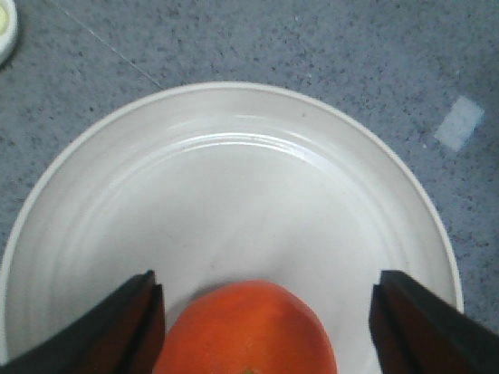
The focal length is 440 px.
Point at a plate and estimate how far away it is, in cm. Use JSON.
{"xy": [208, 185], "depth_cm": 23.1}
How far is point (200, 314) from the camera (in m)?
0.162
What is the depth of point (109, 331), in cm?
8.6
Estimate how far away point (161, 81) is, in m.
0.249
